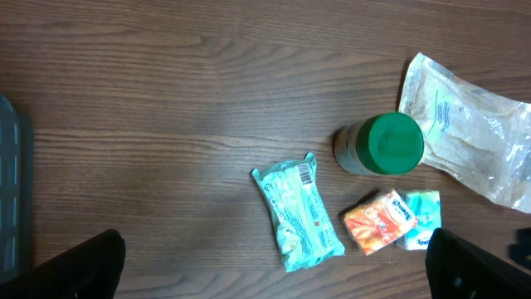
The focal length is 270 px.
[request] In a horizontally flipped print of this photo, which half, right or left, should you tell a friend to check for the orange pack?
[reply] left
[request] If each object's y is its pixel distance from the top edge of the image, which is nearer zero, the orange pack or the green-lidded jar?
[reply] the green-lidded jar
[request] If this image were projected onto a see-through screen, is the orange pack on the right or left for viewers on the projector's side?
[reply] right
